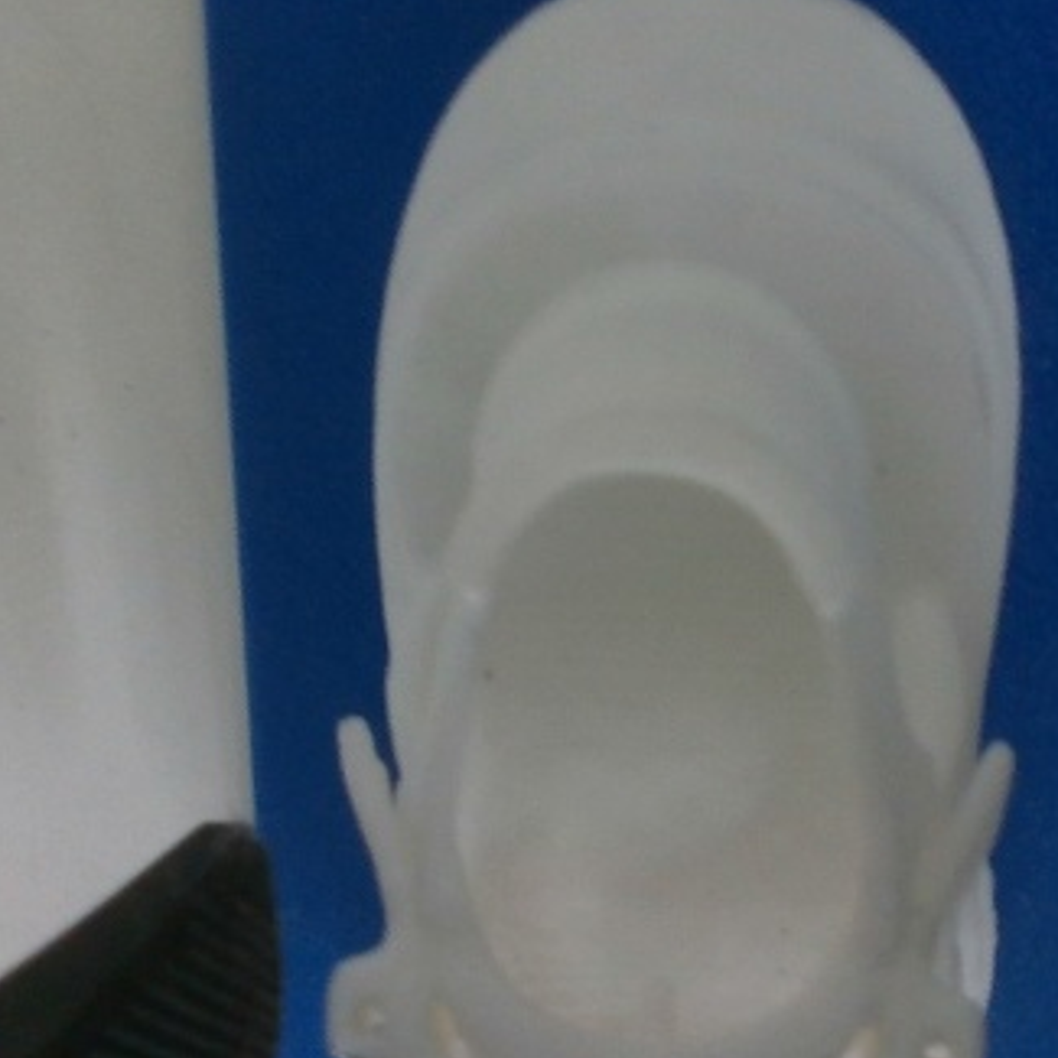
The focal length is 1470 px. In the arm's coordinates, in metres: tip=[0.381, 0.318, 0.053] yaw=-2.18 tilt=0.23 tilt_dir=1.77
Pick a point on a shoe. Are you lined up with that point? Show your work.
Shoe: at (698, 551)
Where the gripper would land: (737, 709)
Error right in the image ≈ -0.004 m
Error up in the image ≈ 0.018 m
Image right, in the arm's axes = (cos(yaw), sin(yaw)) = (cos(-2.18), sin(-2.18)) = (-0.572, -0.820)
Image up, in the arm's axes = (-sin(yaw), cos(yaw)) = (0.820, -0.572)
Move = error right · image right + error up · image up = -0.004 · (-0.572, -0.820) + 0.018 · (0.820, -0.572) = (0.017, -0.007) m
Target = tip + move = (0.381, 0.318) + (0.017, -0.007) = (0.398, 0.311) m
Distance to move = √(0.017² + (-0.007)²) = 0.018 m
Lined up (within 0.02 m)? 0.018 < 0.02, so yes
